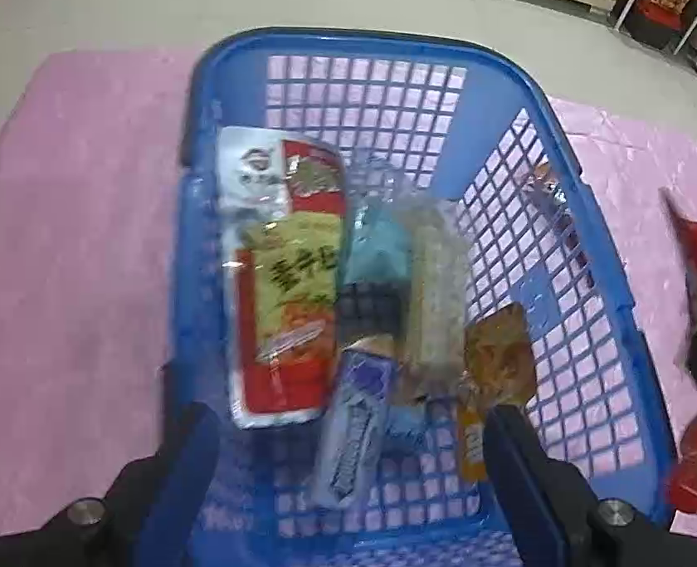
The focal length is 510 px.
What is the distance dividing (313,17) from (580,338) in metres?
1.198

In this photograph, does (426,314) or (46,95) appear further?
(46,95)

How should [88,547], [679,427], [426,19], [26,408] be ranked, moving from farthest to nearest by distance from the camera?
[426,19] → [679,427] → [26,408] → [88,547]

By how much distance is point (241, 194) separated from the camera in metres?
0.226

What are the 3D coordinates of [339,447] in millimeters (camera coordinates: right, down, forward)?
(-4, 76, 227)

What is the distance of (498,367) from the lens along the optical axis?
10.45 inches

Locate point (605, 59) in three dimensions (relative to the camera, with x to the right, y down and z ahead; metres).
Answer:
(0.800, -0.695, 1.327)

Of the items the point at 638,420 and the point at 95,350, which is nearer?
the point at 638,420

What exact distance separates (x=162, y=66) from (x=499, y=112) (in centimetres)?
29.3

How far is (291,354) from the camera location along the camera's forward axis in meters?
0.235

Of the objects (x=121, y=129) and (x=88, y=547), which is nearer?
(x=88, y=547)

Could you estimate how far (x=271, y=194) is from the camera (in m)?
0.233

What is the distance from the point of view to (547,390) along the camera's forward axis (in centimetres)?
23.2

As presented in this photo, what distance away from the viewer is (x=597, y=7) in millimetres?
1424

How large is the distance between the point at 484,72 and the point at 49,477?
0.328m

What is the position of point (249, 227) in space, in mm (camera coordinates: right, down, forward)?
(-45, -25, 228)

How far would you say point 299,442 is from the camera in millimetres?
264

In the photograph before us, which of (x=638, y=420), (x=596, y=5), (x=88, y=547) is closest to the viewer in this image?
(x=88, y=547)

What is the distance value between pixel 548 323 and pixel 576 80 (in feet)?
4.166

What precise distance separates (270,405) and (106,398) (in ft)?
0.342

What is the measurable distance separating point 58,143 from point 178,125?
9.9 centimetres

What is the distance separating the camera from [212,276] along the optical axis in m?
0.194

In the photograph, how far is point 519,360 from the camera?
253 mm
